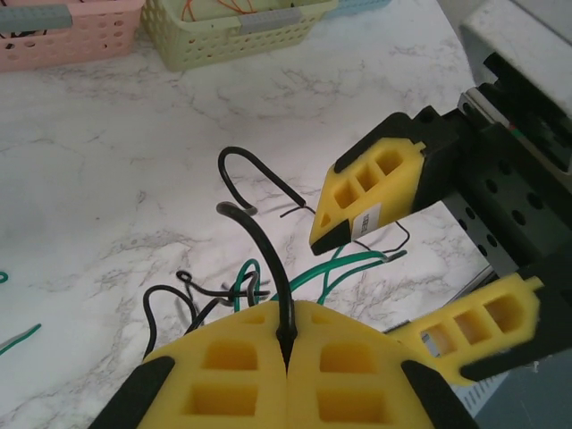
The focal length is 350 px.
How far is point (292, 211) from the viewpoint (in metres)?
0.380

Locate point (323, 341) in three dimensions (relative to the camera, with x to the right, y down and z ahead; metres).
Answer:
(0.008, 0.026, 0.072)

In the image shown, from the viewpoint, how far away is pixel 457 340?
11.8cm

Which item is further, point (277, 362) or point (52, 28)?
point (52, 28)

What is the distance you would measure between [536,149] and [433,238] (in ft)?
1.237

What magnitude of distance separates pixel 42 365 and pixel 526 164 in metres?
0.342

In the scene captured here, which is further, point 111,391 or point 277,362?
point 111,391

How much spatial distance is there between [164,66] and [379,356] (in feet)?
1.305

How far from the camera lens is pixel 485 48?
86mm

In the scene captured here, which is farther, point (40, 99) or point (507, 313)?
point (40, 99)

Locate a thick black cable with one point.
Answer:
[264, 247]

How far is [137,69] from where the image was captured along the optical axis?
368 millimetres

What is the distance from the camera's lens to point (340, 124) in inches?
18.41

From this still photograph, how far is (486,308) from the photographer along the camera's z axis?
0.403 feet

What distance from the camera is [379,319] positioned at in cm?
41.0

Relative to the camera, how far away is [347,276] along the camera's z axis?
1.336ft

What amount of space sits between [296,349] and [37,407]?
296 mm

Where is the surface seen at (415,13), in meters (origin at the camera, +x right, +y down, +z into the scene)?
(0.232, -0.355, 0.613)
